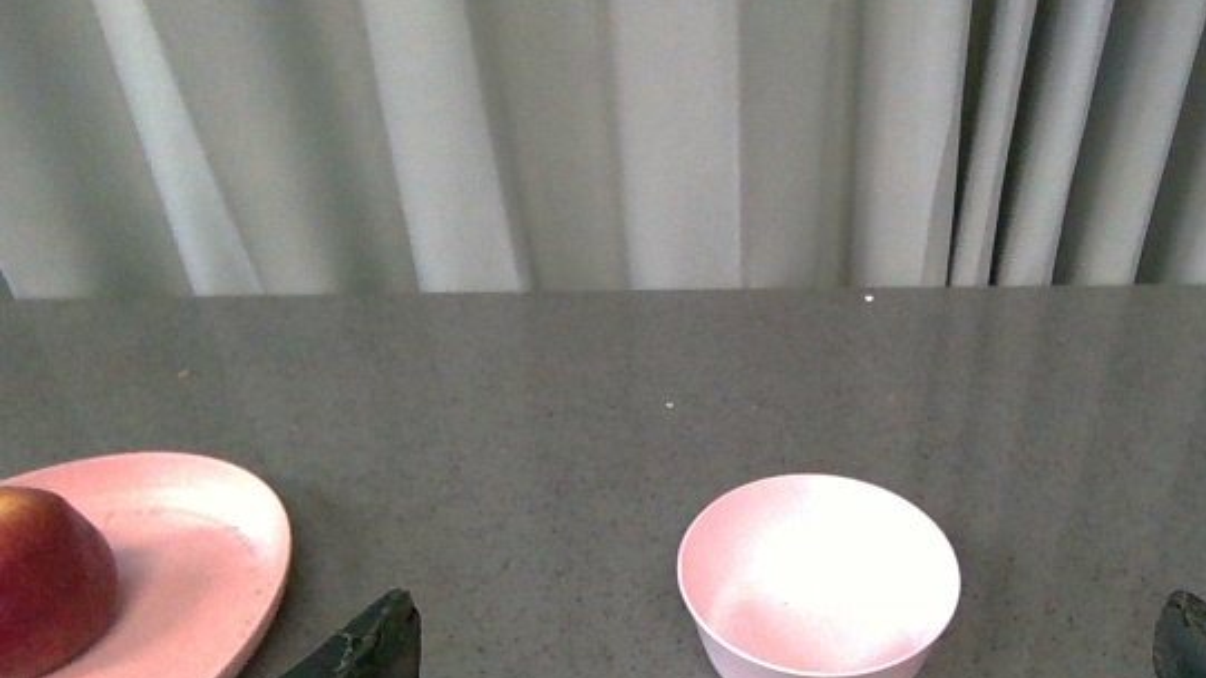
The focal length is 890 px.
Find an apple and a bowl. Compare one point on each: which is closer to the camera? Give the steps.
Apple: at (56, 560), depth ≈ 38.6 cm
Bowl: at (819, 585), depth ≈ 44.2 cm
Compare the depths: 38.6 < 44.2
Answer: apple
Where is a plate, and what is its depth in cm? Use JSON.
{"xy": [201, 534], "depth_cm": 47.3}
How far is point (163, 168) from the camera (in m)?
0.678
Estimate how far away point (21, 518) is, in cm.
38.2
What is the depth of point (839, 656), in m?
0.402
